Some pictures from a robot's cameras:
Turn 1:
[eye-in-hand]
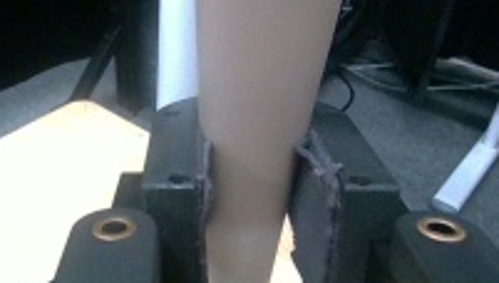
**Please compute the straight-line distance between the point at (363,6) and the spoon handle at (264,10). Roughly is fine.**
2.0 m

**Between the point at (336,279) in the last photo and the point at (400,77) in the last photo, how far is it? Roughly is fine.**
1.9 m

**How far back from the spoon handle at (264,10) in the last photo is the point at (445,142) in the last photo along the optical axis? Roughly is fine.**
1.5 m

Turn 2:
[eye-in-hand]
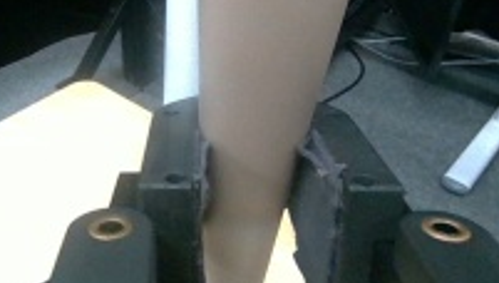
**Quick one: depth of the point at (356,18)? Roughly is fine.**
1.9 m

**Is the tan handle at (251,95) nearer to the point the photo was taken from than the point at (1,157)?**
yes

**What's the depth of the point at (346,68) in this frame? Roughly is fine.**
1.8 m

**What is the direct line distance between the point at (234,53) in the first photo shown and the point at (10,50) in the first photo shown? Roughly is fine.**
1.6 m

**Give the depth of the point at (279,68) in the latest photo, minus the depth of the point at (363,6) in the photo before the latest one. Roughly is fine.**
-1.9 m

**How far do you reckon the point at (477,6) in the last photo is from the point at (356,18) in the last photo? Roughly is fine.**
0.4 m

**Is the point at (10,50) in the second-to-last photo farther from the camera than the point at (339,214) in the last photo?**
yes

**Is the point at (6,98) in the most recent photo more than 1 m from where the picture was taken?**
yes

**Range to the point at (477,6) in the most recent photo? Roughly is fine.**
1.8 m

